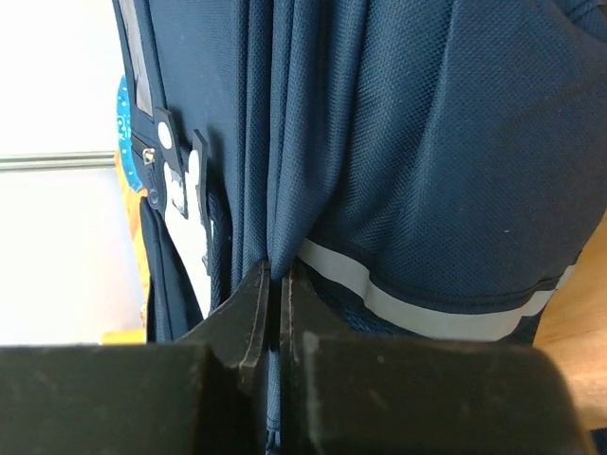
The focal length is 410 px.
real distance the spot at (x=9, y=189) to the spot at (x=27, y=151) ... 9.0 cm.
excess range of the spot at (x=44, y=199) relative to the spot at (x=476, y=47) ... 76.2 cm.
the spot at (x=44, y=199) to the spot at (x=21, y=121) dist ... 18.5 cm.
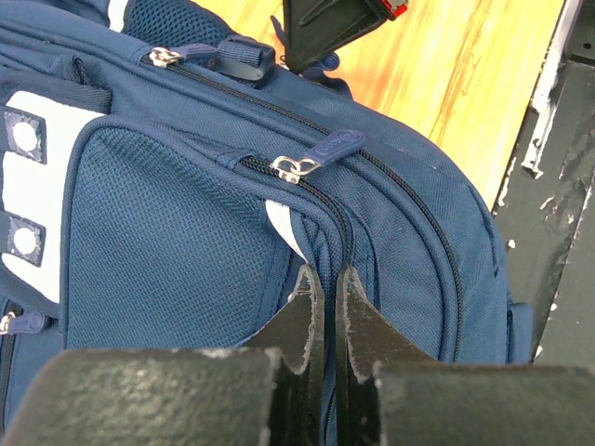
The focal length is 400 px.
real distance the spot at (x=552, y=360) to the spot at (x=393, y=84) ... 26.0 cm.
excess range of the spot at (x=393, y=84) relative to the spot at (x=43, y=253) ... 12.2 cm.
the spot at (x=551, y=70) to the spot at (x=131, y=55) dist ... 32.3 cm.
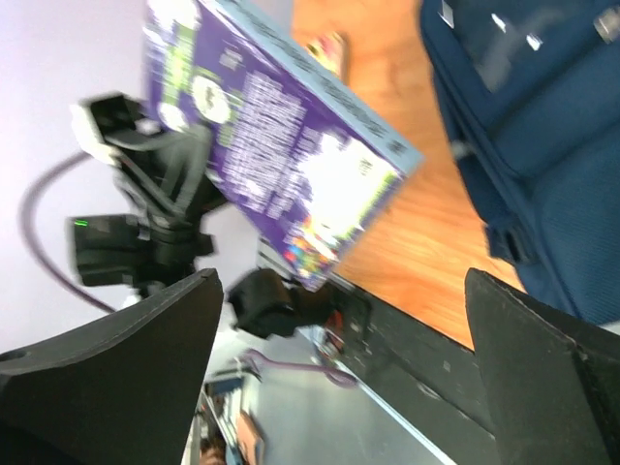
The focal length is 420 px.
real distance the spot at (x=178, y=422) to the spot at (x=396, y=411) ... 43.0 cm.
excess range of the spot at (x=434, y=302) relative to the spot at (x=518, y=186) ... 16.7 cm.
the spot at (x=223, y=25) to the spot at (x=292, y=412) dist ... 68.0 cm.
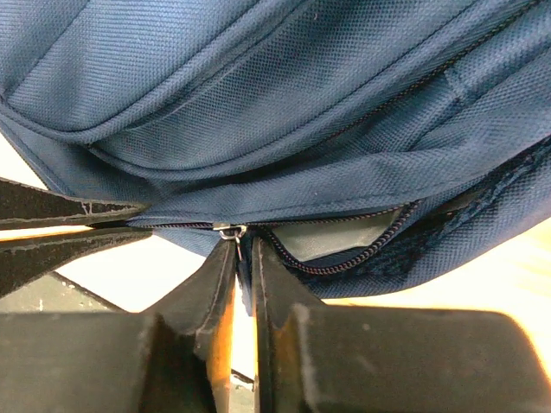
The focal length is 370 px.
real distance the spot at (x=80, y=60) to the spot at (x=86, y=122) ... 1.9 cm.
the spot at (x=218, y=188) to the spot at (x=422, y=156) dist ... 7.0 cm.
